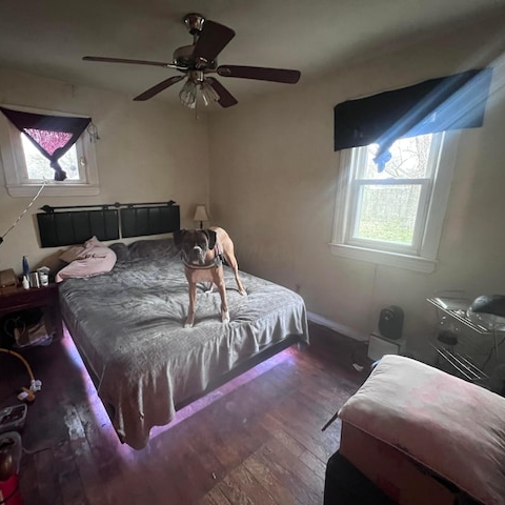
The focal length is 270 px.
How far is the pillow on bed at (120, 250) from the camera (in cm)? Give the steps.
Opposite edges: (108, 247), (128, 247)
True size ≈ 24.3 cm
Apparent size = 128 − 108 = 20 px
Depth = focal length × true size ÷ apparent size = 270 × 24.3 ÷ 20 = 328.1 cm
